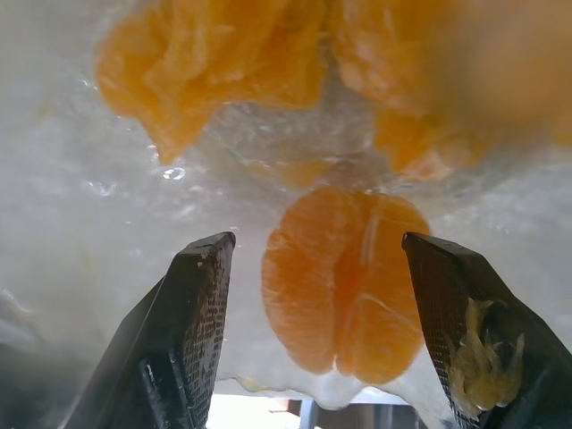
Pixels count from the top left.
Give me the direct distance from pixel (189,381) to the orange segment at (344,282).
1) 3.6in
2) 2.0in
2) 2.0in
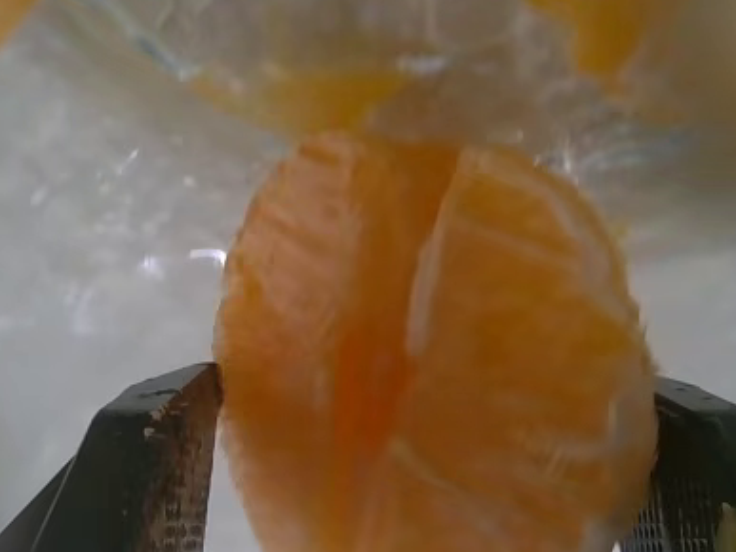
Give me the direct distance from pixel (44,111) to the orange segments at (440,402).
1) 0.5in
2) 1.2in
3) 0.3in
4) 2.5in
4) 2.5in
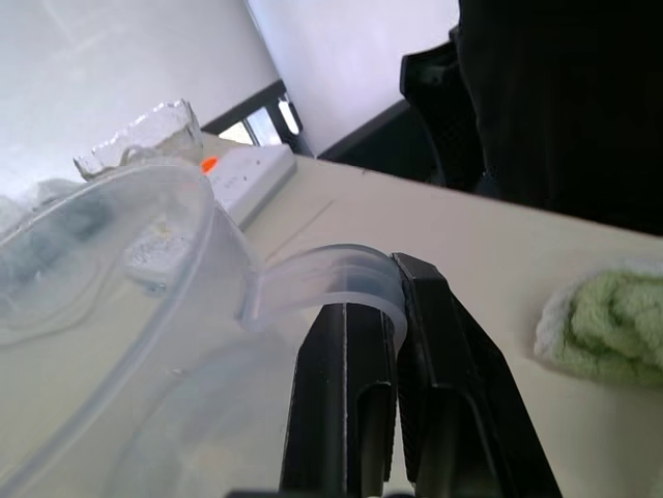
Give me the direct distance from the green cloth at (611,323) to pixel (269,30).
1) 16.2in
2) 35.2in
2) 35.2in
